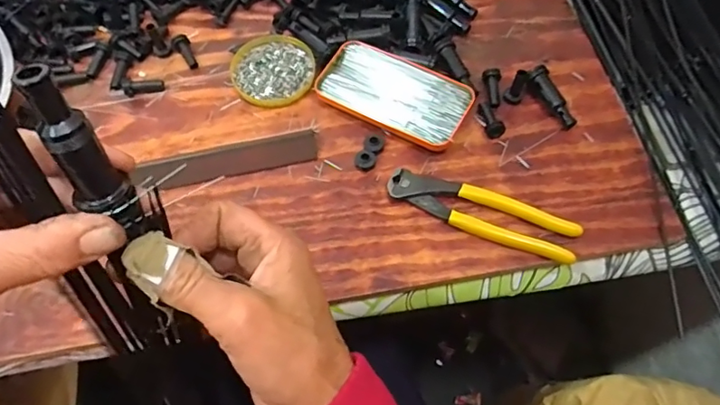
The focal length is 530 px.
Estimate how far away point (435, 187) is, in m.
0.453
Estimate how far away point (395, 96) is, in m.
0.510
